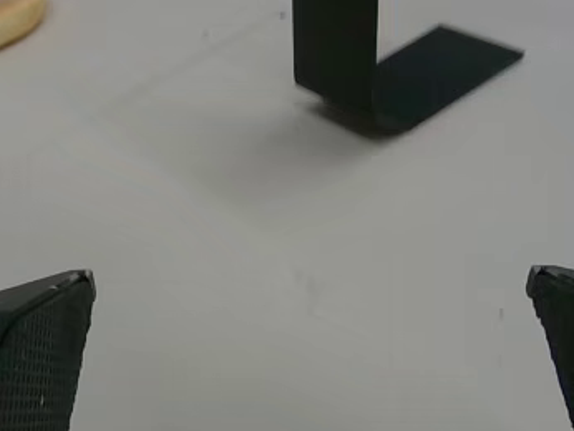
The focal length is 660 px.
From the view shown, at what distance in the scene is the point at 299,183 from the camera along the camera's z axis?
0.293m

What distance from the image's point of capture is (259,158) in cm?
30.8

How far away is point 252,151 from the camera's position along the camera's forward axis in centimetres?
31.2

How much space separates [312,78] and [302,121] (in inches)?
1.19

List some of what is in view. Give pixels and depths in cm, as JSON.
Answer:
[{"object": "stand", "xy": [374, 4], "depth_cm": 26.0}]

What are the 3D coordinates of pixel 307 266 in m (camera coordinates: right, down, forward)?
(0.007, 0.020, 0.254)

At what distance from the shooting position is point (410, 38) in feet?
1.255

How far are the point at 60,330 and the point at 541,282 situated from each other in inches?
2.81

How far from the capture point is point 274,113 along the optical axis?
334mm

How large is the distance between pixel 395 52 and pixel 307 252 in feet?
0.509

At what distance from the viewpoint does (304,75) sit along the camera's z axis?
304mm

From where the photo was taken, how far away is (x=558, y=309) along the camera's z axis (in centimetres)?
9.6

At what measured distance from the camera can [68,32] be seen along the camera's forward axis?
17.09 inches

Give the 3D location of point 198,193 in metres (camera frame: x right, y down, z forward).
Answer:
(-0.041, -0.010, 0.292)

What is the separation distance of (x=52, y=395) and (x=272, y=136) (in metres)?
0.247
